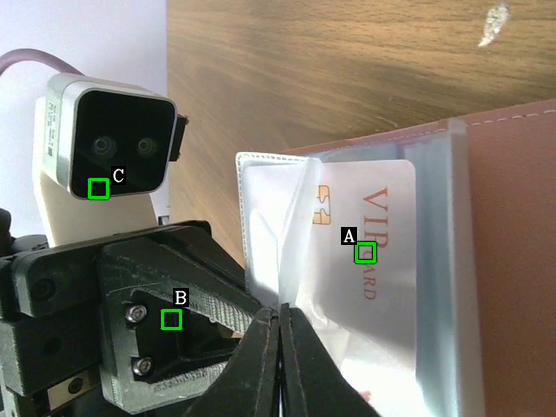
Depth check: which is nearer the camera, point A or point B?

point A

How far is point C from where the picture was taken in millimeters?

134

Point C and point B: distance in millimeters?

60

